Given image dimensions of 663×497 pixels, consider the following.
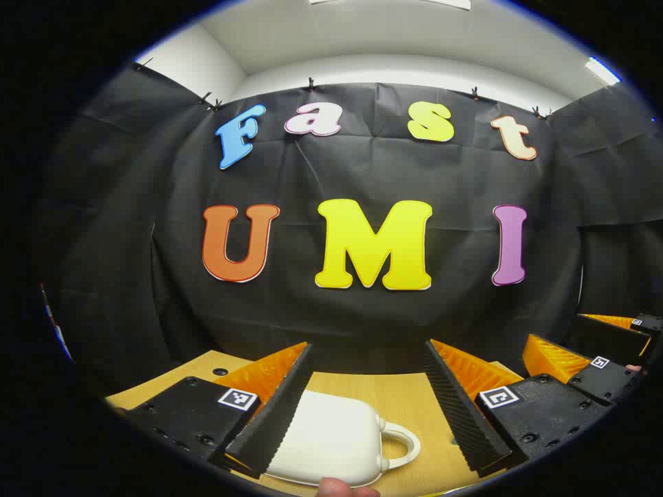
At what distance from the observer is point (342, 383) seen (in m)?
0.519

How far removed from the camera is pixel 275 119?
0.690 meters

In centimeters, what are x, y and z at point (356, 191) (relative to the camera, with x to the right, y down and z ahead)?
(6.9, -18.9, 61.7)

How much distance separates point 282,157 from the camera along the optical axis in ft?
2.183

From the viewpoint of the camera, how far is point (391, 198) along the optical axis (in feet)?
1.965

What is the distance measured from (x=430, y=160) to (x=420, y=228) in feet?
0.847

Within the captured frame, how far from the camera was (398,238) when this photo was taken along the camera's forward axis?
1.930ft

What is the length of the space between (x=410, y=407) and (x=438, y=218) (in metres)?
0.588

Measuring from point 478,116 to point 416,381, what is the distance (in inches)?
43.49

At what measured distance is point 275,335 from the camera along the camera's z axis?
0.630 m

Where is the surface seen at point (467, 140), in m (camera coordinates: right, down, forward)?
(0.455, -0.445, 0.574)

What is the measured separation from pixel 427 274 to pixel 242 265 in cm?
56.2

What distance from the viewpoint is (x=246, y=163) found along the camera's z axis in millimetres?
686

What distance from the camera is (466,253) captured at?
557 millimetres

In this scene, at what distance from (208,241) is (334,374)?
632 mm

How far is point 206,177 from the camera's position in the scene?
0.712m

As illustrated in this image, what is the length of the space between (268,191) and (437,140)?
592mm

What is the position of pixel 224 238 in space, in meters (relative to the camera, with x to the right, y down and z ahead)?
(-0.359, -0.037, 0.666)
